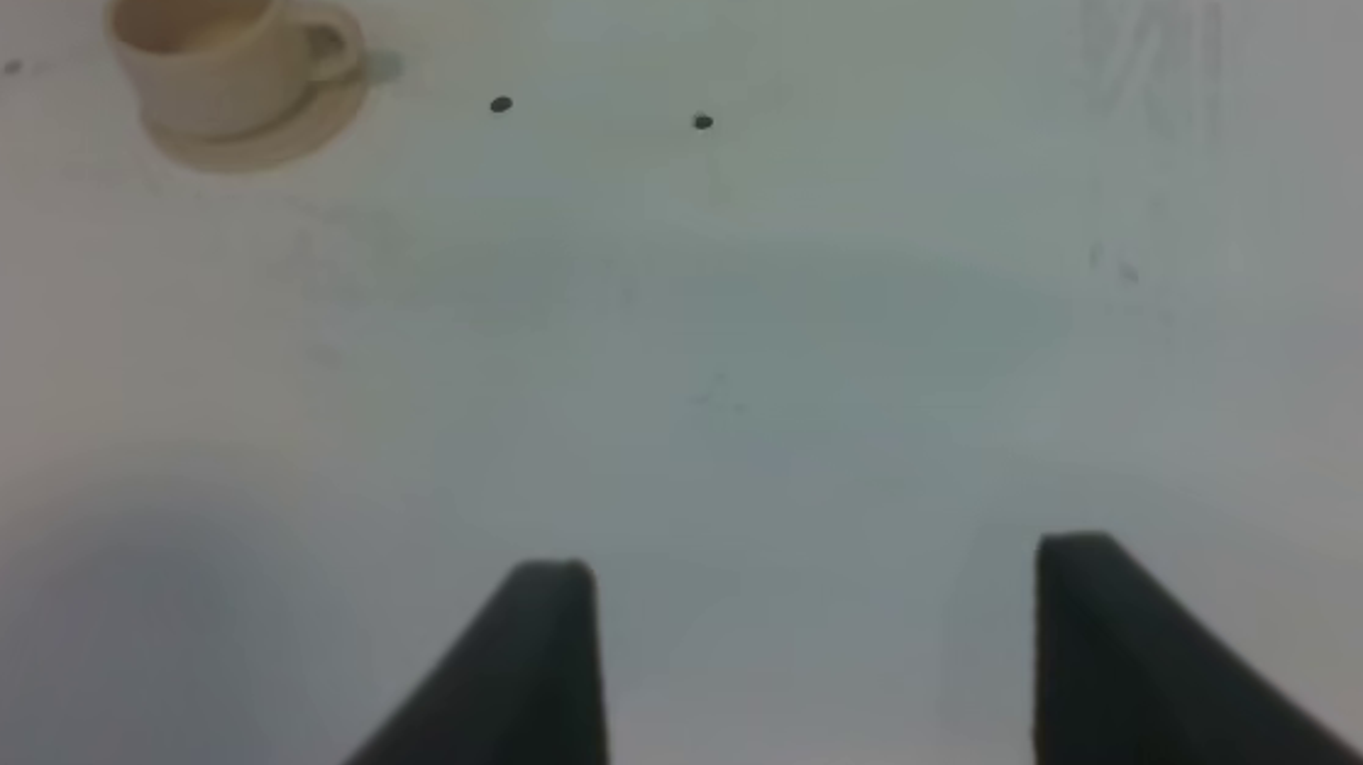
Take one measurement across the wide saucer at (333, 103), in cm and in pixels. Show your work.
True span ≈ 5.7 cm
Edges: (167, 155), (356, 109)
Span in the image = √((356 - 167)² + (155 - 109)²) = 195 px
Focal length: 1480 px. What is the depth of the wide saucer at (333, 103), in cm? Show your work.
Depth = focal length × true span / span in the image = 1480 × 5.7 / 195 = 43.3 cm
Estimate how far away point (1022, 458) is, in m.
0.388
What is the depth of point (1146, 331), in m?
0.412
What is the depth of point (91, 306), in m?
0.422
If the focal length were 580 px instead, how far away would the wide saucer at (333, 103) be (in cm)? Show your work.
Depth = focal length × true span / span in the image = 580 × 5.7 / 195 = 17.0 cm
